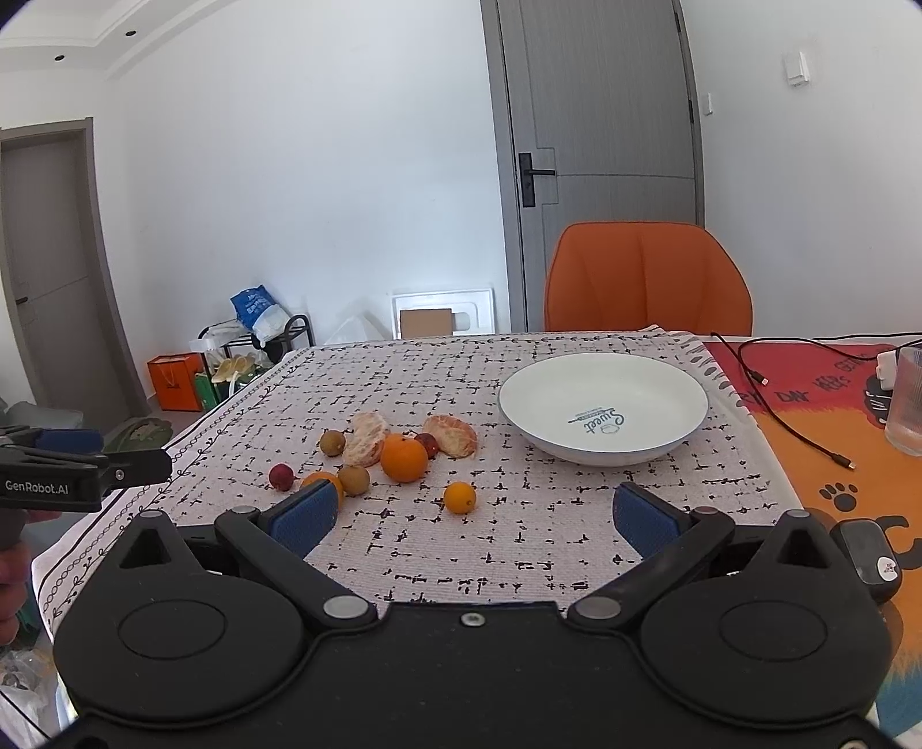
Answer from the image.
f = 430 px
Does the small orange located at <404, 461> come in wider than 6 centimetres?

no

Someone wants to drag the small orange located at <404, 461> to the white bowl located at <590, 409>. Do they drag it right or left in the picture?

right

